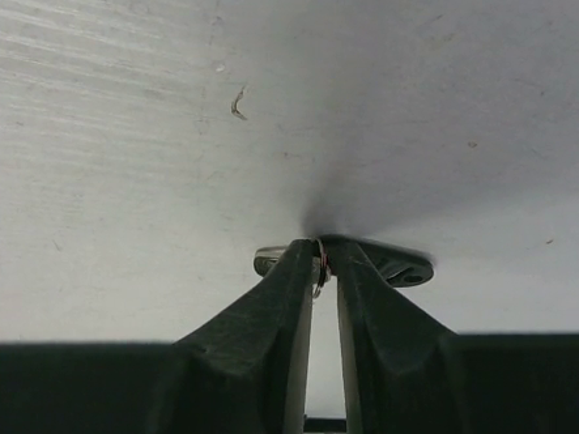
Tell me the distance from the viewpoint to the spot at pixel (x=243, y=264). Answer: 172 mm.
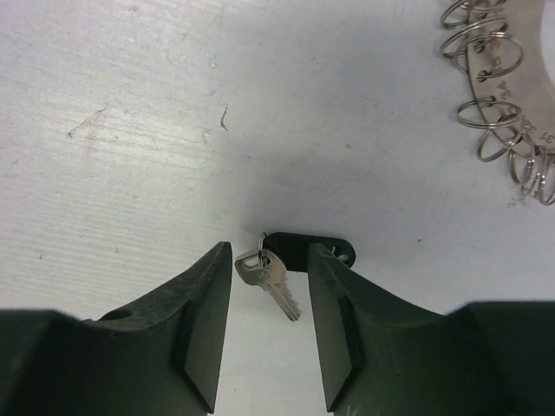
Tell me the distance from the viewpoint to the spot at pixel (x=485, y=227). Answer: 170 mm.
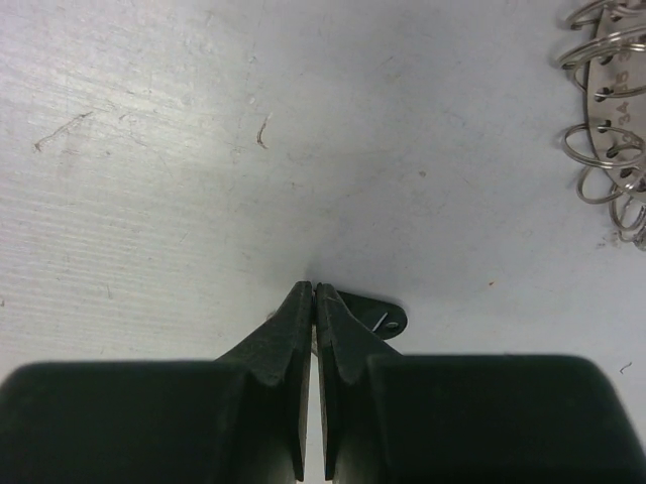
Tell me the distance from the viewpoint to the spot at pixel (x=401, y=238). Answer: 149 mm.
